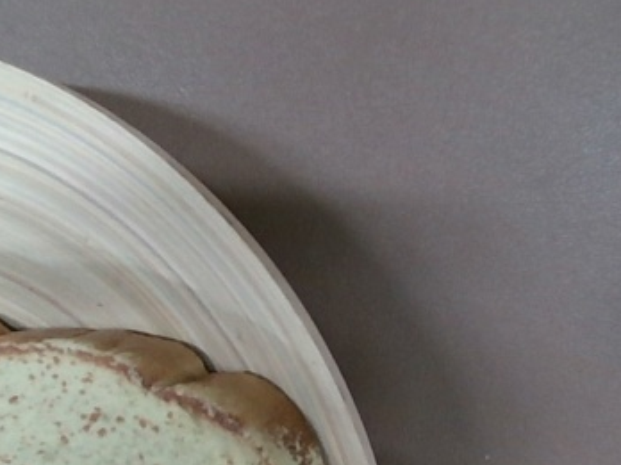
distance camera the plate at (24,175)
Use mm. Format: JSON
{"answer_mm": 167}

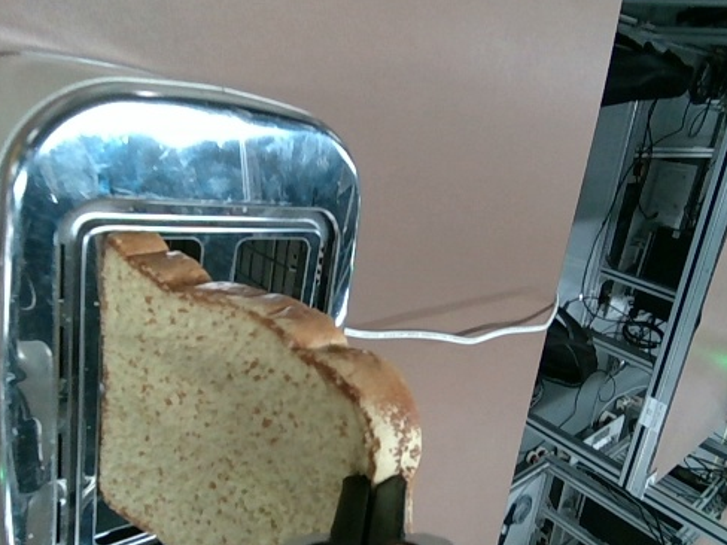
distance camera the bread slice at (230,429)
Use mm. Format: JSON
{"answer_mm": 187}

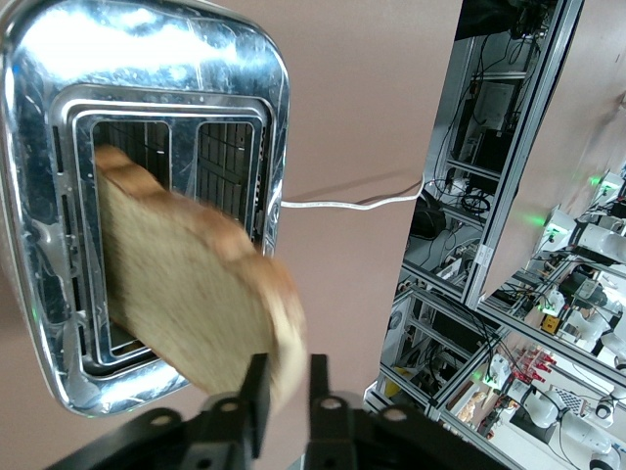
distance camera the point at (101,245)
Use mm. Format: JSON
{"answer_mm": 194}

